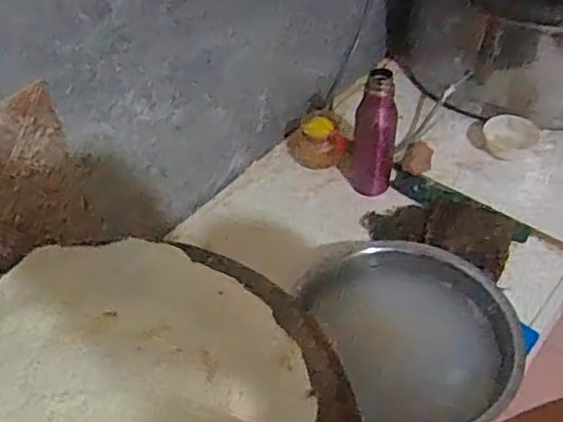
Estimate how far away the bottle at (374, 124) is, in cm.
120.3
